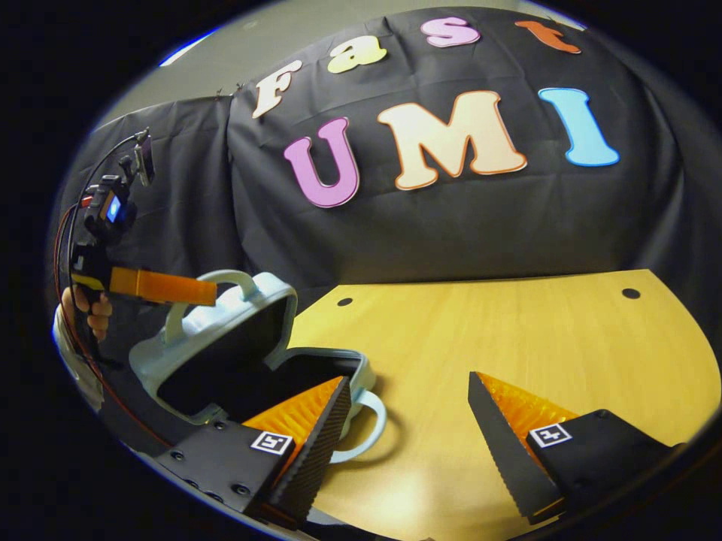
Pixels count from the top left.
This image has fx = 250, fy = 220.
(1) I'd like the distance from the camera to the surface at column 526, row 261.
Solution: approx. 0.594 meters
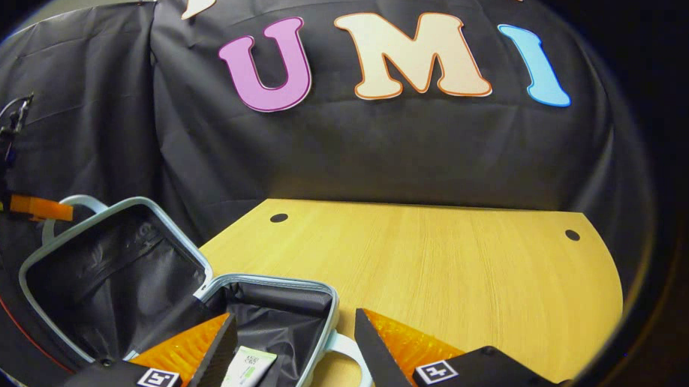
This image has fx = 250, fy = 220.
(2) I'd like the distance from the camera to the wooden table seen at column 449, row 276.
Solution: approx. 0.425 meters
